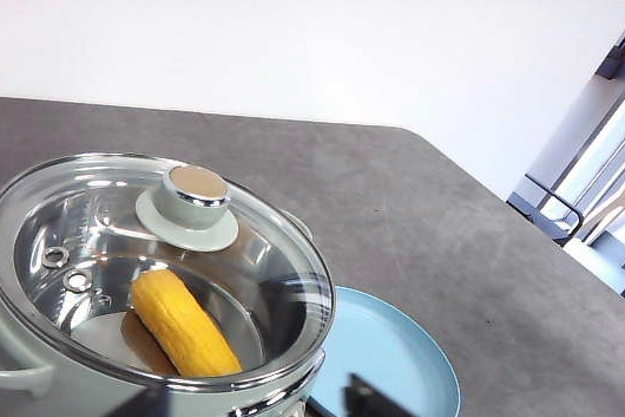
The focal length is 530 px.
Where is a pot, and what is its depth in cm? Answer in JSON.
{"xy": [63, 349], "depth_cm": 28.4}
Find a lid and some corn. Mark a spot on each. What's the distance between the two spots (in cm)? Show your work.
Lid: pixel (70, 236), depth: about 40.2 cm
Corn: pixel (164, 304), depth: about 41.0 cm
Difference in the image plane: about 8.6 cm
Depth difference = 41.0 - 40.2 = 0.8 cm
Total distance = sqrt(difference in the image plane^2 + depth difference^2) = sqrt(8.6^2 + 0.8^2) = 8.6 cm
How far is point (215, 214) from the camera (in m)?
0.345
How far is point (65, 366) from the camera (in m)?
0.286
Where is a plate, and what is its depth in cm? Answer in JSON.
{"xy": [374, 341], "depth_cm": 58.2}
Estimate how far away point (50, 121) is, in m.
0.714
